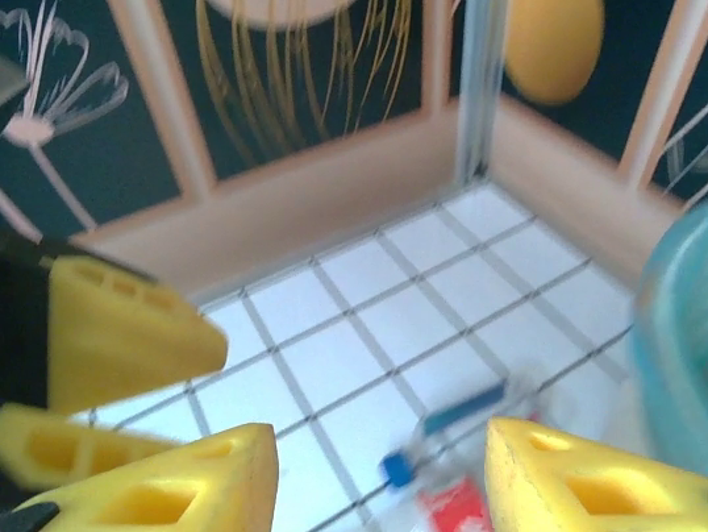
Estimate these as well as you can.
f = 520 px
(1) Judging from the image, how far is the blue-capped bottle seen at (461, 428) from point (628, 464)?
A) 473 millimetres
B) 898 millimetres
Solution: A
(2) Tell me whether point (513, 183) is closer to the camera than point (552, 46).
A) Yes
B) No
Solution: B
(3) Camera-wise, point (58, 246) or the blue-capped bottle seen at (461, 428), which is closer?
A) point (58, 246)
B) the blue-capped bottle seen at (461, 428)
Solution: A
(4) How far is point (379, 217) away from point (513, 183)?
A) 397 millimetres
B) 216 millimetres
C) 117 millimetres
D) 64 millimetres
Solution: B
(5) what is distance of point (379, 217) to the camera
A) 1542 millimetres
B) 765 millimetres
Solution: B
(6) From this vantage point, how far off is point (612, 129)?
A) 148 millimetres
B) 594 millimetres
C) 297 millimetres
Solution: B
